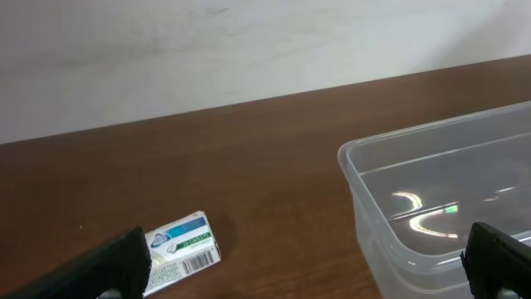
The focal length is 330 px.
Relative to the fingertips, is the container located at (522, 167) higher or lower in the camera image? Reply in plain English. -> The container located at (522, 167) is higher in the camera image.
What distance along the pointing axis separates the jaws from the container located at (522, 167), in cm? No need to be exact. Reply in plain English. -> The approach-axis offset between the TCP and the container located at (522, 167) is 21 cm.
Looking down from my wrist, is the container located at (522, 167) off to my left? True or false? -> false
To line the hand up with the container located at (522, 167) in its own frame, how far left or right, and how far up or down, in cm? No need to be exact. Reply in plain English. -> To line the gripper up with the container located at (522, 167) in its own frame, it should move 22 cm right and 11 cm down.
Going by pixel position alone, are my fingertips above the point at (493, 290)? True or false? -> True.
